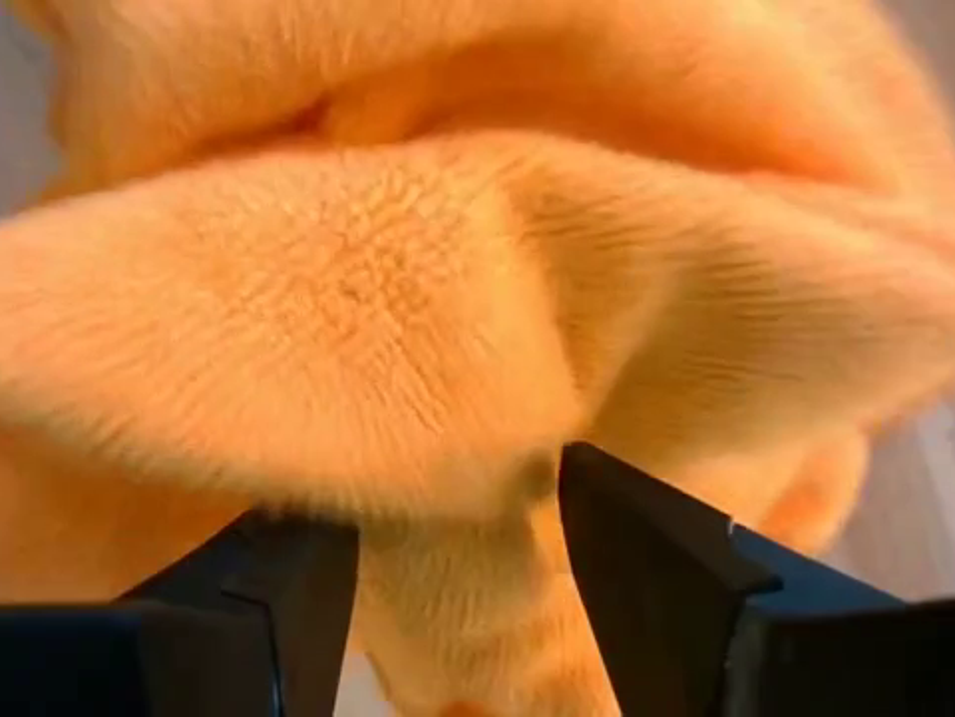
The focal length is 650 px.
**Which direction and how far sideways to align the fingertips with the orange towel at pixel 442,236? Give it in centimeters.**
0.5 centimetres to the left, roughly.

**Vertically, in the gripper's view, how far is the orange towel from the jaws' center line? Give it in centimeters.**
4.1 centimetres up relative to the gripper axis.

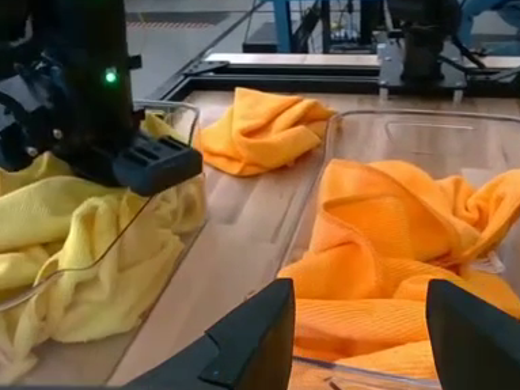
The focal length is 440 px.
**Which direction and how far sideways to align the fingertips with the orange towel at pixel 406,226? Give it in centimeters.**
3.9 centimetres to the right, roughly.

